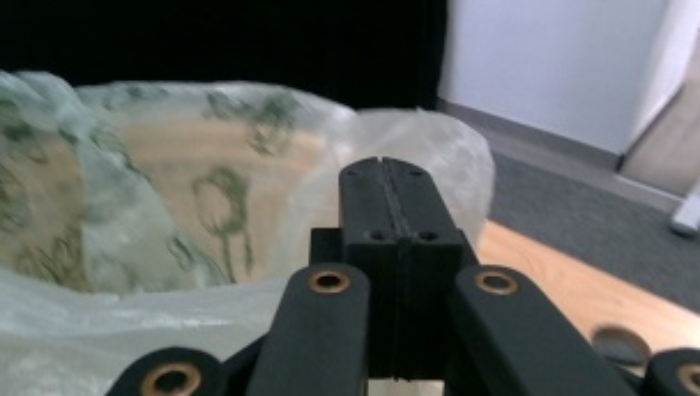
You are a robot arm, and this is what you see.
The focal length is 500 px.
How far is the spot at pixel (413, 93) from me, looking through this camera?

The spot at pixel (413, 93) lies at roughly 1671 mm from the camera.

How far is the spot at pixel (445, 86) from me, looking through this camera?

The spot at pixel (445, 86) lies at roughly 2103 mm from the camera.

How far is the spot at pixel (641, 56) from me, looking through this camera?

The spot at pixel (641, 56) lies at roughly 1569 mm from the camera.

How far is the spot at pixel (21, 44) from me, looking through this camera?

The spot at pixel (21, 44) lies at roughly 1115 mm from the camera.

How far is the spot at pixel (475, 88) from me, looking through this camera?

The spot at pixel (475, 88) lies at roughly 2014 mm from the camera.

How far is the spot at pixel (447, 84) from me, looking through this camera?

The spot at pixel (447, 84) lies at roughly 2090 mm from the camera.

